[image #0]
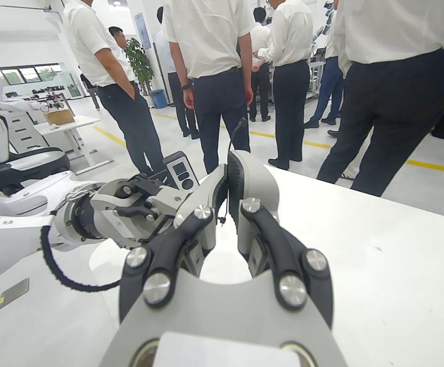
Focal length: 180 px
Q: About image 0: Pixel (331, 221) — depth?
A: 453 mm
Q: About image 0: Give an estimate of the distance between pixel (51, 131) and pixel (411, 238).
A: 3022 mm
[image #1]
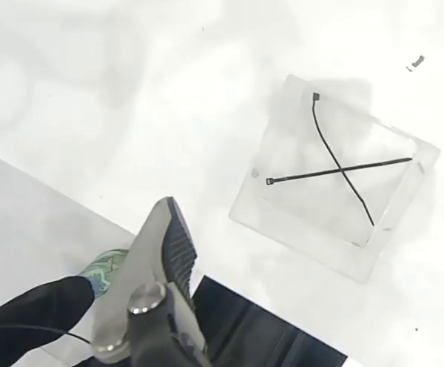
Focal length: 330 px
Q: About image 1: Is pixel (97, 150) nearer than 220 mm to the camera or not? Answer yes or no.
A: No
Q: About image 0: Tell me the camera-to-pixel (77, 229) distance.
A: 208 mm
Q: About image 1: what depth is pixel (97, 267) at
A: 1209 mm
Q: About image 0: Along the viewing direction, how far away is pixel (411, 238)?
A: 389 mm
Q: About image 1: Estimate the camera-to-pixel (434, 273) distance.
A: 201 mm
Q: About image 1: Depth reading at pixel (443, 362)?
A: 211 mm
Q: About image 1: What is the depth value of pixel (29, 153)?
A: 316 mm
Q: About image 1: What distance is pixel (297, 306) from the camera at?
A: 252 mm
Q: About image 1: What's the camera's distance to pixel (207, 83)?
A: 242 mm
